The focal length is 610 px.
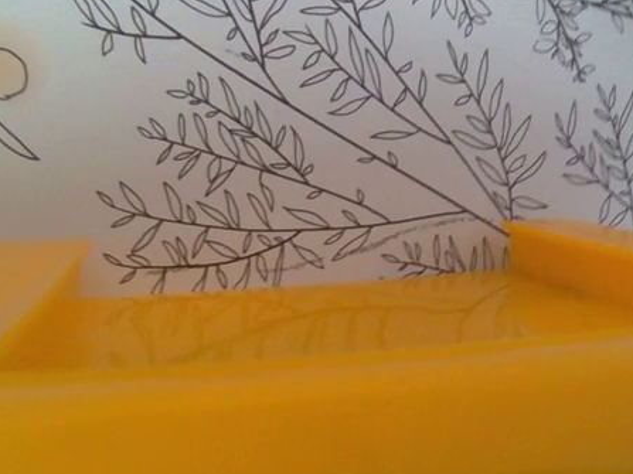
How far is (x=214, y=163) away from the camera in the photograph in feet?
0.354

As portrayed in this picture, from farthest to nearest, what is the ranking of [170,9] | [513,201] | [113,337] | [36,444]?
[513,201], [170,9], [113,337], [36,444]

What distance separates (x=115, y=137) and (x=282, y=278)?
1.48 inches

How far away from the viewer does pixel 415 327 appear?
0.288 ft

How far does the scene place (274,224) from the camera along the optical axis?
11.2 cm

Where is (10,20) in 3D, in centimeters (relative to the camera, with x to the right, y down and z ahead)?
(-4.7, -3.3, 9.8)

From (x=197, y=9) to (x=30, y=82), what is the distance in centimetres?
2.9

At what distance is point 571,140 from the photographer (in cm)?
12.6

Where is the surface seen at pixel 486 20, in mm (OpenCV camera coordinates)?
(33, -42, 117)

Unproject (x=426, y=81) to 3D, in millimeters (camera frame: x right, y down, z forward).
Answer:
(21, -30, 116)

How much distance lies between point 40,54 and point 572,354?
92 millimetres

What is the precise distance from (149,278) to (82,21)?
4.3cm

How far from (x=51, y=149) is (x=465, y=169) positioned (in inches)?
2.94

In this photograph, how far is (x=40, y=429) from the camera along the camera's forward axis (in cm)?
3.1

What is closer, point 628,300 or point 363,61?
point 628,300

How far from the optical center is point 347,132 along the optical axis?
11.3 cm

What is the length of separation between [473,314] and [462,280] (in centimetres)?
2.2

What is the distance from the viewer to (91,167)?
0.338ft

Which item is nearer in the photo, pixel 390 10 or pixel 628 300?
pixel 628 300

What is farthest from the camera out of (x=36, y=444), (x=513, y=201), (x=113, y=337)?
(x=513, y=201)

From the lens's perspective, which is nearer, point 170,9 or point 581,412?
point 581,412

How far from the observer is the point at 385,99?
0.114 meters

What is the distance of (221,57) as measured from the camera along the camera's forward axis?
106mm
